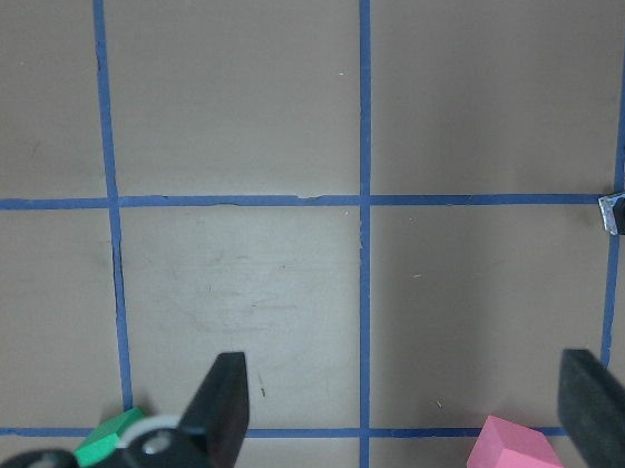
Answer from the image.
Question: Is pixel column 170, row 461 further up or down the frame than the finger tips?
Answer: down

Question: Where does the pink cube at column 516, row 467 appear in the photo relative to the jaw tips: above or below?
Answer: below

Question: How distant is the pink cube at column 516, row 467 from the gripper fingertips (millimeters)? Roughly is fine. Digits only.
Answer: 371

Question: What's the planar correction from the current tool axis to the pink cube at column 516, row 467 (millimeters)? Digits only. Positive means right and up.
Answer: [117, -229]

